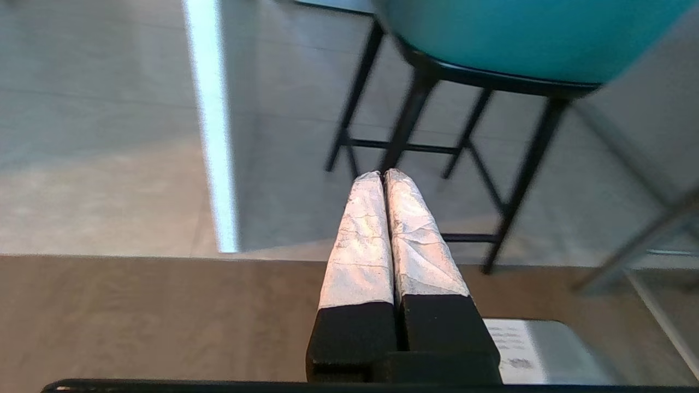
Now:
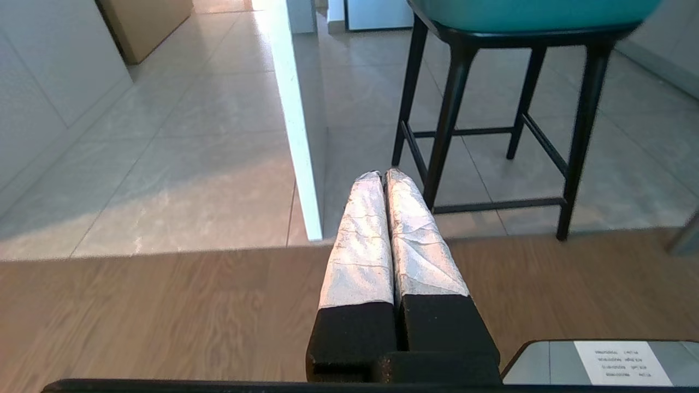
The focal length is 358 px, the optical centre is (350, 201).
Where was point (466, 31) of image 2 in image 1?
[430, 57]
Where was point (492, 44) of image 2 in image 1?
[454, 78]
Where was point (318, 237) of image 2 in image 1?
[232, 248]
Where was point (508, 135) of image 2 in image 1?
[448, 156]
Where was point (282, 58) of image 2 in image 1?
[202, 44]
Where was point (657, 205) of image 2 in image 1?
[569, 243]
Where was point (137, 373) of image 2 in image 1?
out of view
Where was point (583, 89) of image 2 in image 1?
[534, 135]
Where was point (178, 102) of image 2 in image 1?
[72, 49]
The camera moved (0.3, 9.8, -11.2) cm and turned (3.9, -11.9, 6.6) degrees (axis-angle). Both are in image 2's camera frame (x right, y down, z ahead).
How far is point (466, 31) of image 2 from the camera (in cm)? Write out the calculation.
In image 1: (430, 57)
Lens distortion: small
Corrected for the turn = (430, 57) rotated by (-3.9, 11.9, -6.6) degrees = (493, 63)
Shift in y = 63 - 31 = 32 px
Pixels from centre = 63 - 201 = -138 px
Depth = (focal length * move down - pixels from centre * move ahead) / shift = (358 * 9.8 - (-138) * (-11.2)) / 32 = (3508.4 - 1545.6) / 32 = 1962.8 / 32 = 61.3 cm
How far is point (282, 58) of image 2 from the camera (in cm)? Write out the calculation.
In image 1: (202, 44)
Lens distortion: small
Corrected for the turn = (202, 44) rotated by (-3.9, 11.9, -6.6) degrees = (272, 93)
Shift in y = 93 - 58 = 35 px
Pixels from centre = 93 - 201 = -108 px
Depth = (focal length * move down - pixels from centre * move ahead) / shift = (358 * 9.8 - (-108) * (-11.2)) / 35 = (3508.4 - 1209.6) / 35 = 2298.8 / 35 = 65.7 cm
